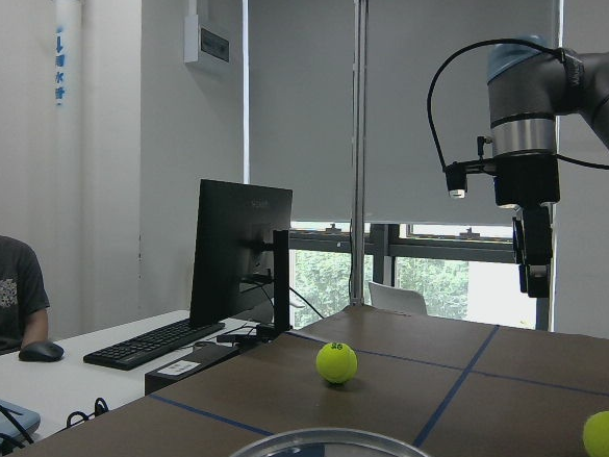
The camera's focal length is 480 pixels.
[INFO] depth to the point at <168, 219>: 245.1 centimetres
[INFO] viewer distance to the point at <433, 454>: 59.1 centimetres
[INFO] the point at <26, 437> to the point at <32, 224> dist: 218.5 centimetres
